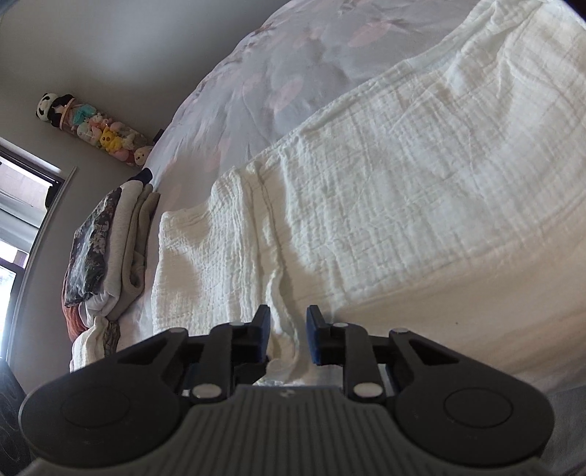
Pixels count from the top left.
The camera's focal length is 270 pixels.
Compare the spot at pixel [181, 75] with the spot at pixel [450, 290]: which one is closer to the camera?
The spot at pixel [450, 290]
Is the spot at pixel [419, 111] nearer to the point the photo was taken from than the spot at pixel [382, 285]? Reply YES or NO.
NO
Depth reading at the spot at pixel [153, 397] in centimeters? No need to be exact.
About 5cm
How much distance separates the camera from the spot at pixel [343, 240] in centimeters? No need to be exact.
About 19cm
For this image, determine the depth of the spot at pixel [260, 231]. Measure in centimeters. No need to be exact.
About 25cm
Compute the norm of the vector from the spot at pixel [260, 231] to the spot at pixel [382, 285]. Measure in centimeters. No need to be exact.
About 13cm
